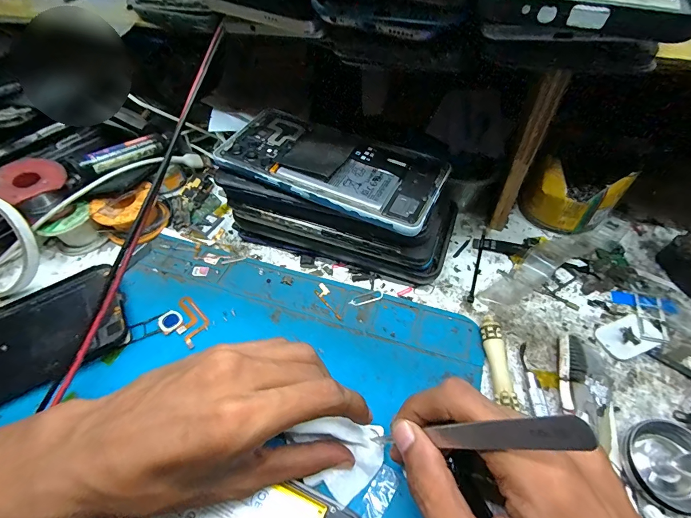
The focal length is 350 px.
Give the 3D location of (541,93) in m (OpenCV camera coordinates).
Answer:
(0.116, -0.098, 0.206)

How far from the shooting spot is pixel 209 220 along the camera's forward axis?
12.79 inches

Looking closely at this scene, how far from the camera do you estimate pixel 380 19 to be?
17.0cm

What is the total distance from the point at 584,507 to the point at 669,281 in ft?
0.744

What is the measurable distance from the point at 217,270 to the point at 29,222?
158 millimetres

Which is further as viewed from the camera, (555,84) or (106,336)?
(106,336)

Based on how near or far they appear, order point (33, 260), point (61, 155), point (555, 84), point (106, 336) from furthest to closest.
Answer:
1. point (61, 155)
2. point (33, 260)
3. point (106, 336)
4. point (555, 84)

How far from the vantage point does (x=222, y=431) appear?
0.135m

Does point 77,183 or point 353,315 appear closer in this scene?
point 353,315

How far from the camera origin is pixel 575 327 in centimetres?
24.1

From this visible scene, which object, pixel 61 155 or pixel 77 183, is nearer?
pixel 77 183

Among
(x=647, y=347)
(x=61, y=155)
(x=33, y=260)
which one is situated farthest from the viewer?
(x=61, y=155)

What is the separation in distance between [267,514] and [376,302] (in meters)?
0.142

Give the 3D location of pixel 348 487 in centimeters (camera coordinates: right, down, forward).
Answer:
(0.1, 12.3, 18.8)

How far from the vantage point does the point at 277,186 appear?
0.236m

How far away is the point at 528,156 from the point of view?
23.8cm

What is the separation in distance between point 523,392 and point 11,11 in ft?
1.661

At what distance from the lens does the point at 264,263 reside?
290 millimetres

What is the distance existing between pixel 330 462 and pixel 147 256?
0.228m

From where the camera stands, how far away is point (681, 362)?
22.2 centimetres

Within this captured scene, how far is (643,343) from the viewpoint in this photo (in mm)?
228

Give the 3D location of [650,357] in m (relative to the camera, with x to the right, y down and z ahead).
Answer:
(0.197, 0.063, 0.226)

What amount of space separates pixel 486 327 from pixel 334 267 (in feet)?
0.393
